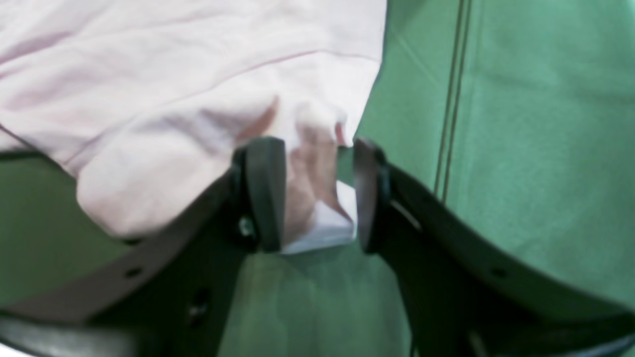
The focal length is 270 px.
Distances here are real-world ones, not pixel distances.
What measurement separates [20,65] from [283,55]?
206 mm

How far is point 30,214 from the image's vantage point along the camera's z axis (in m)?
0.190

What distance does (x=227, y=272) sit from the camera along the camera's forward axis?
8.8cm

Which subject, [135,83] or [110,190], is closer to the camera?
[110,190]

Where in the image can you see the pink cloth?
[318, 168]

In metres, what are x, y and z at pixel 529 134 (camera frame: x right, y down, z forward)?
(0.147, -0.031, 0.188)

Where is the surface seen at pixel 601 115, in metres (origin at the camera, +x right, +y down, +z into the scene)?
(0.200, -0.045, 0.189)

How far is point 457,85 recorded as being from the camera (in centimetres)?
19.6

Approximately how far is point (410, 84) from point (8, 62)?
31.1 cm

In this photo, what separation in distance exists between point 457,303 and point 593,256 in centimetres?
18.7

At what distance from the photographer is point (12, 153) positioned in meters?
0.198

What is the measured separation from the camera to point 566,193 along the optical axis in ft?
0.593

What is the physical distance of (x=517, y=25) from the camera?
0.202 m

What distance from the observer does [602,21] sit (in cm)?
20.0

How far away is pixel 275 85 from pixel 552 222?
208 mm

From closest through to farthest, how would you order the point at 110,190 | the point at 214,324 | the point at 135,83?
1. the point at 214,324
2. the point at 110,190
3. the point at 135,83

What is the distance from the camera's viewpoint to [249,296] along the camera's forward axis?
177 millimetres

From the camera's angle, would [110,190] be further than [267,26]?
No
